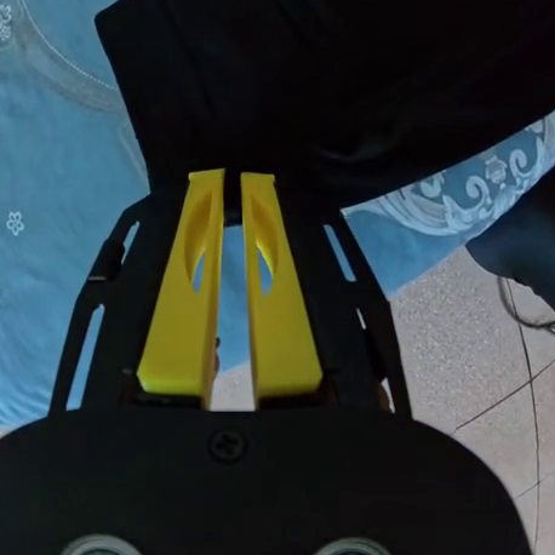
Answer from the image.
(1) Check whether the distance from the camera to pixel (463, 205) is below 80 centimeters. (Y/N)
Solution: Y
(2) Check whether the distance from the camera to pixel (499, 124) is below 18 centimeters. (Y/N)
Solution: N
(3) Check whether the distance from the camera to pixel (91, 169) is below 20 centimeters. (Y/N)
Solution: N
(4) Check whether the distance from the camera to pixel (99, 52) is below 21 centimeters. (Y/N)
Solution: N
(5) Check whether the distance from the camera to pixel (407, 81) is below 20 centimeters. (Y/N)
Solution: N
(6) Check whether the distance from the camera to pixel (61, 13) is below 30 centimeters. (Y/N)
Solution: N
